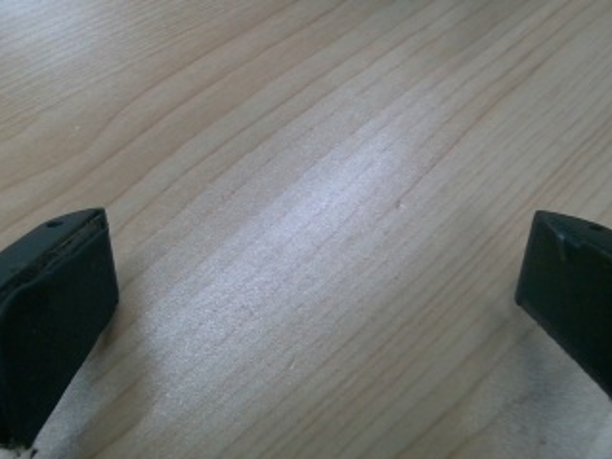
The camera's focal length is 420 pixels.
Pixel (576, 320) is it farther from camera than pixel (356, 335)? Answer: No.
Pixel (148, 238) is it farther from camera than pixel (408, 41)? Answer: No.
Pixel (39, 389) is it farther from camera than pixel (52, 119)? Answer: No.
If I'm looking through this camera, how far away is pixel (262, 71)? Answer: The range from the camera to pixel (262, 71) is 5.1 in.
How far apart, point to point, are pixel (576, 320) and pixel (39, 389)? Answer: A straight line from pixel (576, 320) to pixel (39, 389) would be 3.6 in long.
